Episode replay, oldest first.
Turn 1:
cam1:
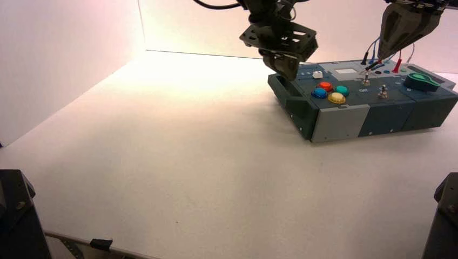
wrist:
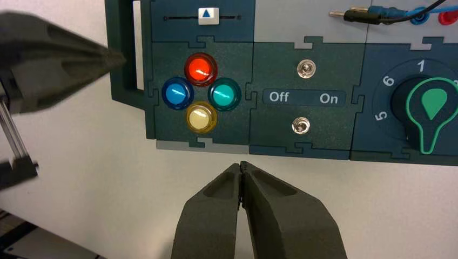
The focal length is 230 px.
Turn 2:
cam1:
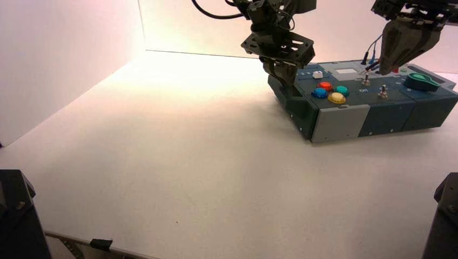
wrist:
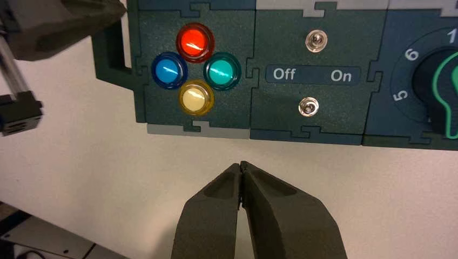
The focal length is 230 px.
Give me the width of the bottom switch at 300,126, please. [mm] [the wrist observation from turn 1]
17 millimeters
